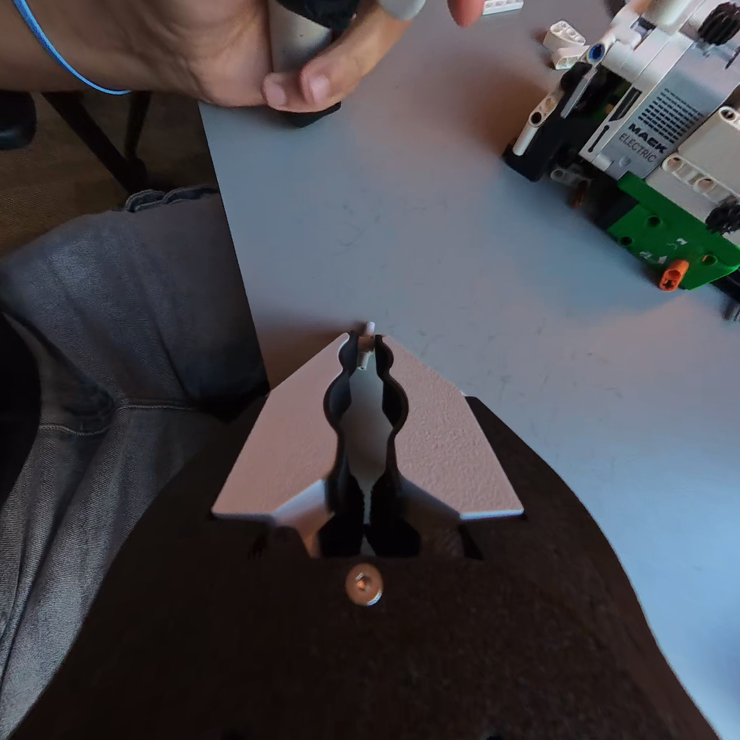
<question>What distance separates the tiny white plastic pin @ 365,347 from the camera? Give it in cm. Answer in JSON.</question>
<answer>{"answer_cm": 15.1}</answer>
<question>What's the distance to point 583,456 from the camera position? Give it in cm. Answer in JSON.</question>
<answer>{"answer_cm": 14.9}</answer>
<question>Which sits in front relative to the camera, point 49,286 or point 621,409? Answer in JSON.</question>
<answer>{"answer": "point 621,409"}</answer>
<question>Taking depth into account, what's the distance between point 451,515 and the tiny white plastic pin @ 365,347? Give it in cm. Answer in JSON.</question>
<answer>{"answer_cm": 9.8}</answer>
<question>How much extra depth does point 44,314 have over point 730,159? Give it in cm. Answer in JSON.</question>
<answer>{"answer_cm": 14.1}</answer>
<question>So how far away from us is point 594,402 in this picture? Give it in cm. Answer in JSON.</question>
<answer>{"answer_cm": 15.6}</answer>
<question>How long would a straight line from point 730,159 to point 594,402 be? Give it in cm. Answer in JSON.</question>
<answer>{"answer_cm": 11.1}</answer>
